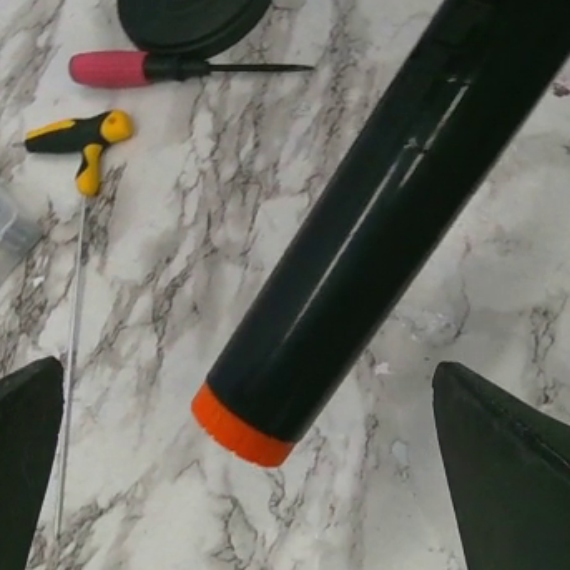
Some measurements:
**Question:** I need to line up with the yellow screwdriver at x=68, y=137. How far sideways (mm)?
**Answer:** 125 mm to the left

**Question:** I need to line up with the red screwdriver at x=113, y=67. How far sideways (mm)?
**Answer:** 97 mm to the left

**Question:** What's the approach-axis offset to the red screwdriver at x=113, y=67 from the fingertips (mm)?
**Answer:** 297 mm

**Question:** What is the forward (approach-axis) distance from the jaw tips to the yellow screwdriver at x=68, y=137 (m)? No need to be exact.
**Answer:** 0.26 m

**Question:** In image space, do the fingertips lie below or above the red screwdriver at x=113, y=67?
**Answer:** below

